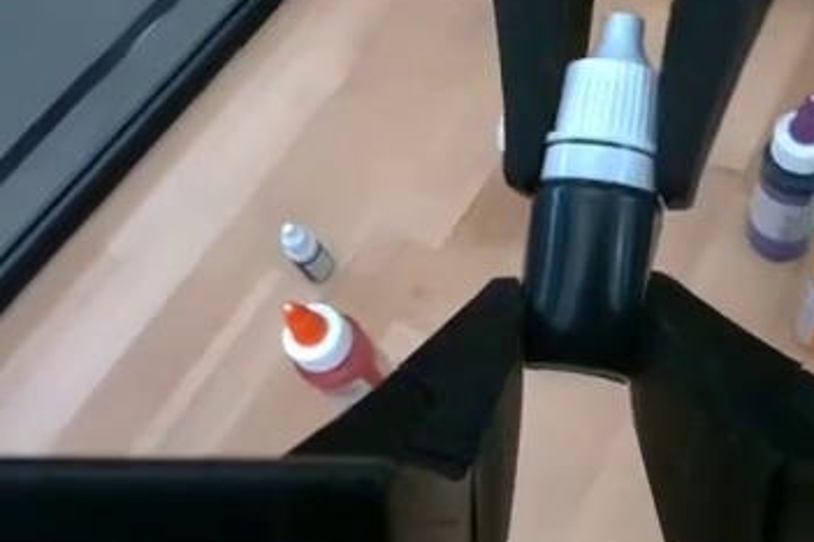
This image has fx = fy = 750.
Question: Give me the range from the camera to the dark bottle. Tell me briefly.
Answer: Close to 9.7cm.

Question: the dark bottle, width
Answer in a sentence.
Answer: It's about 1.6cm across.

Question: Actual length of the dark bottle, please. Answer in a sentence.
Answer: It's about 5.0cm long.

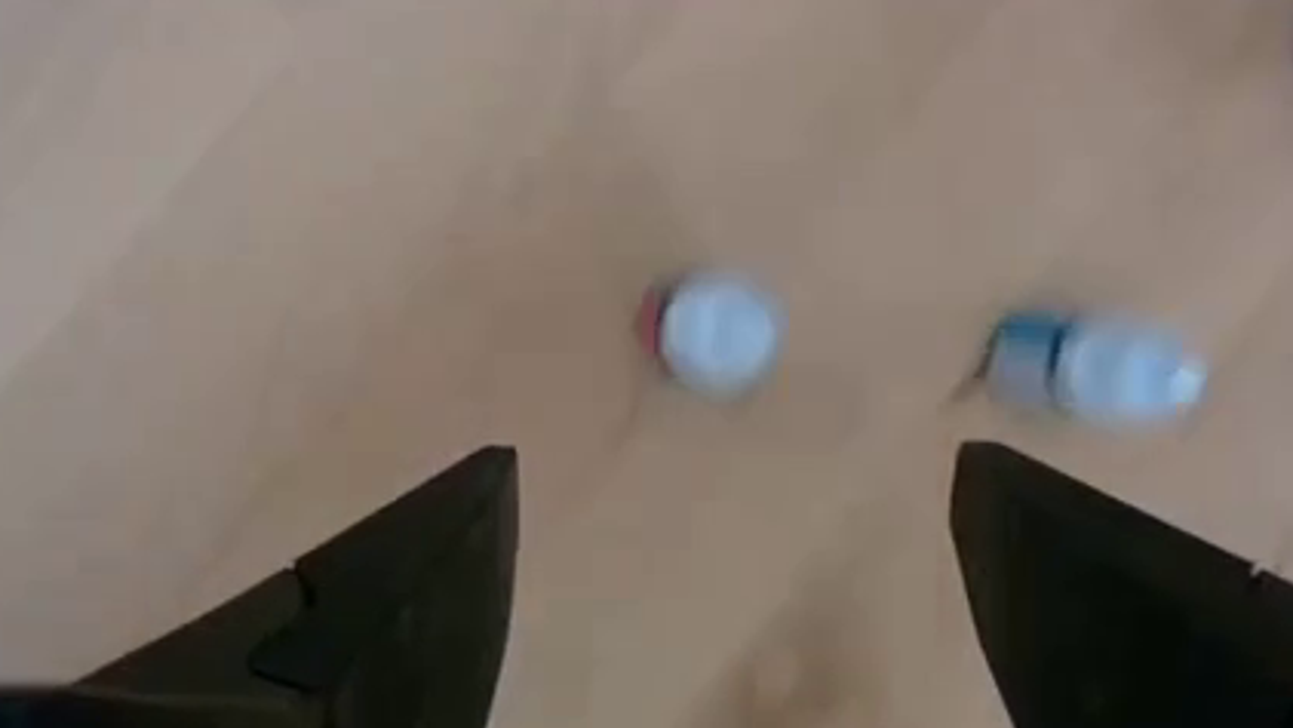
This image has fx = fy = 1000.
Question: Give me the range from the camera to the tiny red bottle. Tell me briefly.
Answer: Close to 16.5cm.

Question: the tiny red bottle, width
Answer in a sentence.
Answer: It's about 2.3cm across.

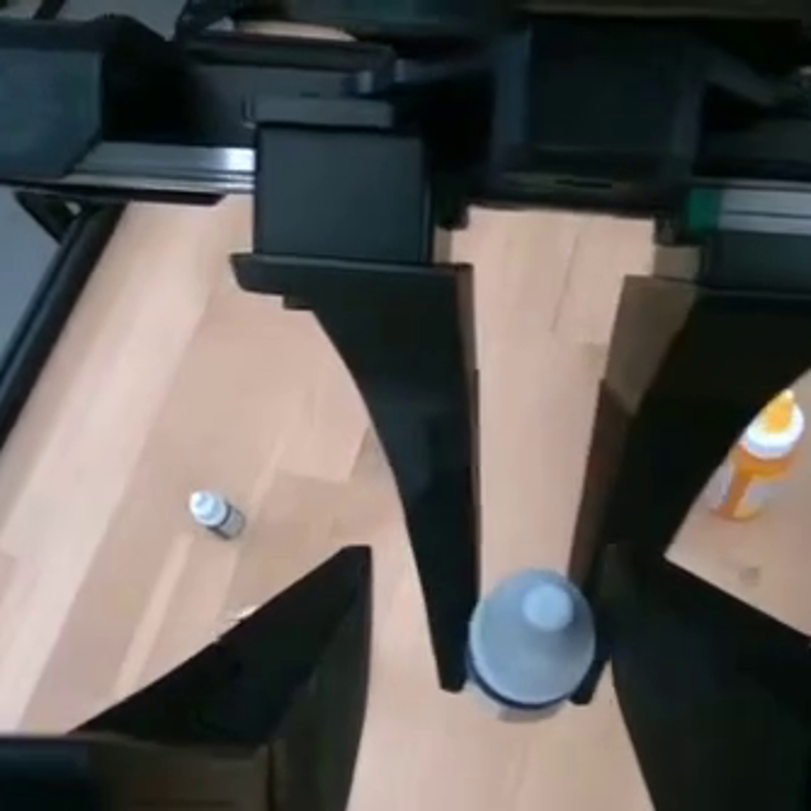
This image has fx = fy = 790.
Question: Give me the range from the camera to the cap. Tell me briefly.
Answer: Close to 10.6cm.

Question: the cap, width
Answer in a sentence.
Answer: It's about 1.8cm across.

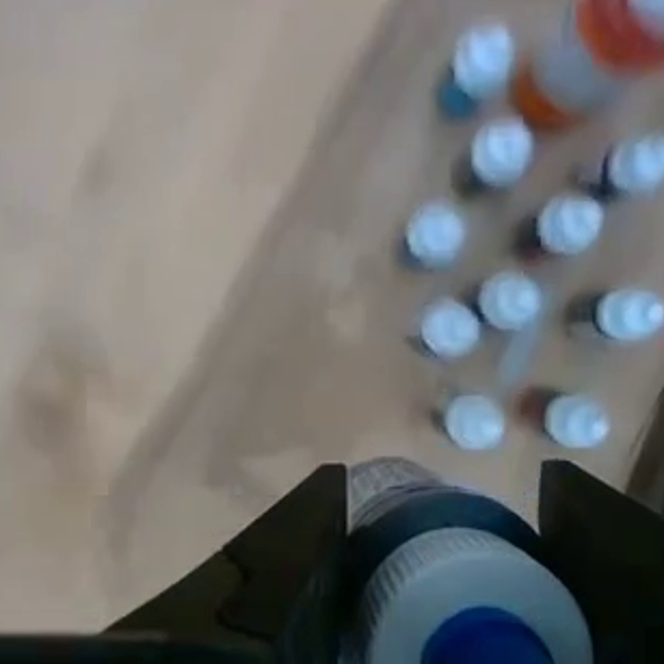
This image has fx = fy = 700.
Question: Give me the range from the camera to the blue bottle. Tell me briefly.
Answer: Close to 7.2cm.

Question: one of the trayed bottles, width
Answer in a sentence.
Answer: It's about 2.2cm across.

